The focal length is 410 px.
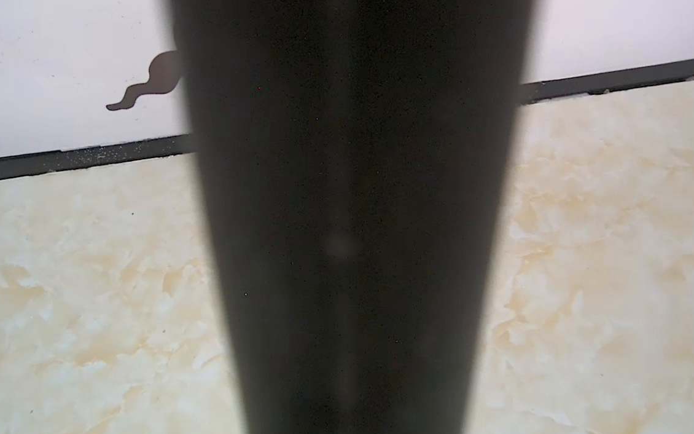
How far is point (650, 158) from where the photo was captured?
37.2cm

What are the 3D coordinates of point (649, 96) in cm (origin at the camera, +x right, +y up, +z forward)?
(30.2, 11.2, 40.1)

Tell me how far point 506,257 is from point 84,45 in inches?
15.21

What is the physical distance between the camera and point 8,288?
34.6 centimetres

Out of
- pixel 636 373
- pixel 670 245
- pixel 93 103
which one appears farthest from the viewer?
pixel 93 103

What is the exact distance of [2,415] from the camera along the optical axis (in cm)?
30.6

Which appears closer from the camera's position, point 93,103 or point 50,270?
point 50,270

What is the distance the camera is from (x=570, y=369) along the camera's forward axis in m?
0.301

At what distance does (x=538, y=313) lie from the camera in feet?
1.046

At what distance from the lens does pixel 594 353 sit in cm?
30.5

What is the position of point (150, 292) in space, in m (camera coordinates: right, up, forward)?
(-0.159, -0.056, 0.340)

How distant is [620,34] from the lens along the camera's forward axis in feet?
1.359

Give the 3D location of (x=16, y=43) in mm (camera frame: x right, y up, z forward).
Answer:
(-267, 131, 332)

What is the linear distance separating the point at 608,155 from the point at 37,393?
1.648ft

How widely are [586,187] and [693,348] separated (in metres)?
0.136

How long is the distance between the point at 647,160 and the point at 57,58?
0.527 metres

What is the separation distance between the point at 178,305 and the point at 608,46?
48.3 centimetres

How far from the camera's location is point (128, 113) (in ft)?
1.325

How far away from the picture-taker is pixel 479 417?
11.47 inches

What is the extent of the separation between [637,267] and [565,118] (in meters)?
0.143

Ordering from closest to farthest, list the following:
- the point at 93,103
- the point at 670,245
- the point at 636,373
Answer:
the point at 636,373, the point at 670,245, the point at 93,103

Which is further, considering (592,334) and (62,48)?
(62,48)

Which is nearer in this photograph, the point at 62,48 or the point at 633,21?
the point at 62,48
